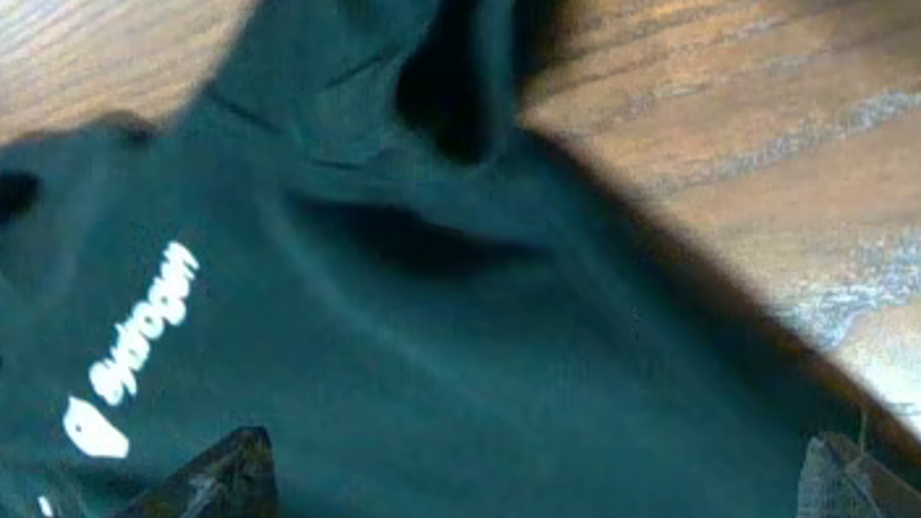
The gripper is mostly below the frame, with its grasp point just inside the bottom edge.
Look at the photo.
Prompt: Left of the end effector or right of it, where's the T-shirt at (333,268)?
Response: left

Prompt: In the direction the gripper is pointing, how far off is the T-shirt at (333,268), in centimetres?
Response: 12.6 cm

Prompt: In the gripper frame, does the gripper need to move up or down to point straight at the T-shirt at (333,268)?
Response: down

